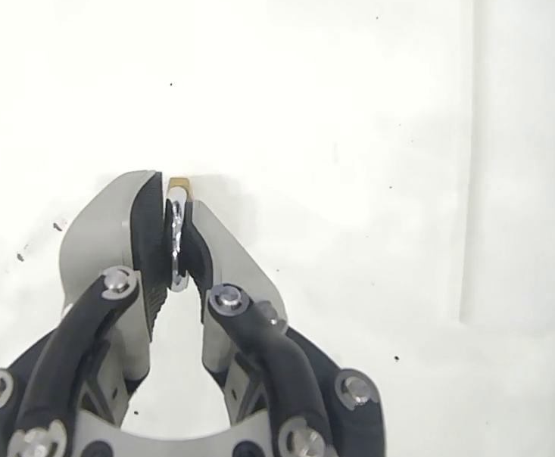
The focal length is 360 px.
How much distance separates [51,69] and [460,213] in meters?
0.22

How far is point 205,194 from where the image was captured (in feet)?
0.57

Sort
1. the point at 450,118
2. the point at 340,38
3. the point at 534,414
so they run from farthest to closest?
the point at 534,414
the point at 450,118
the point at 340,38

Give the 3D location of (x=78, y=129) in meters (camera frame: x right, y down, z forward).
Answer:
(-0.092, -0.047, 0.153)

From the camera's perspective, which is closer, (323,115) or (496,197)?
(323,115)

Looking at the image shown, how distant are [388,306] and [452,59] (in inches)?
5.11

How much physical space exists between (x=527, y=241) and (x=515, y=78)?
3.40 inches

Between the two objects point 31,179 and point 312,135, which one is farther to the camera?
point 312,135

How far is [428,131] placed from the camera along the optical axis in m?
0.20

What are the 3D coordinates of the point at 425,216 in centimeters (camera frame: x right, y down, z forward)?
(7.3, -0.7, 20.7)

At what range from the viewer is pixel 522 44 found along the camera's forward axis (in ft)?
0.69

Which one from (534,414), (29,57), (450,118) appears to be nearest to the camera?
(29,57)

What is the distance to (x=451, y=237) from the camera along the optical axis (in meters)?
0.21

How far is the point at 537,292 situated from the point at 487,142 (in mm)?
89

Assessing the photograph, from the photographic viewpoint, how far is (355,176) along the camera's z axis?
0.19 m

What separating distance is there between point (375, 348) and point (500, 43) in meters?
0.17

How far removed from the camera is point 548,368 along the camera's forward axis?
24.2cm

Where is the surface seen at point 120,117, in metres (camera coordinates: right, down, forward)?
(-0.073, -0.053, 0.158)

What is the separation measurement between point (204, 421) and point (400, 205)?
0.15 metres

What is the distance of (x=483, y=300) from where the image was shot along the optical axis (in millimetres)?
223

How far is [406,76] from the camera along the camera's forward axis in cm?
19.5

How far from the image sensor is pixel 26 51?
0.14 metres
